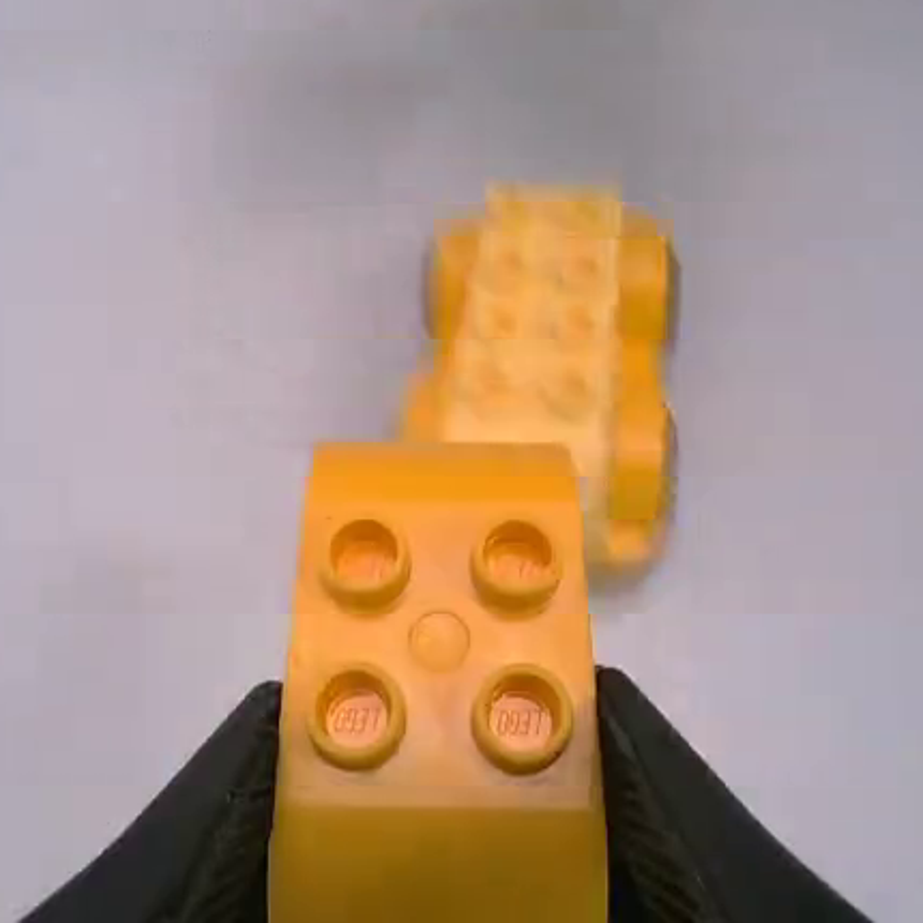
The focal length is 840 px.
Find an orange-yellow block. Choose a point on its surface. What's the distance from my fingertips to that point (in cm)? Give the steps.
Where the fingertips would meet: pixel (439, 720), depth ≈ 9.5 cm
Orange-yellow block: pixel (438, 799), depth ≈ 8.1 cm
Forward = object depth − fingertip depth = 8.1 − 9.5 = -1.4 cm
Right of the fingertips ≈ 0.0 cm
Down from the fingertips ≈ 0.3 cm
Total distance = √(forward² + right² + down²) = √((-1.4)² + 0.0² + 0.3²) = 1.4 cm
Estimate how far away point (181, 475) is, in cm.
22.0
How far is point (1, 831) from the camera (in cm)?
17.7
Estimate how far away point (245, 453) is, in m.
0.22
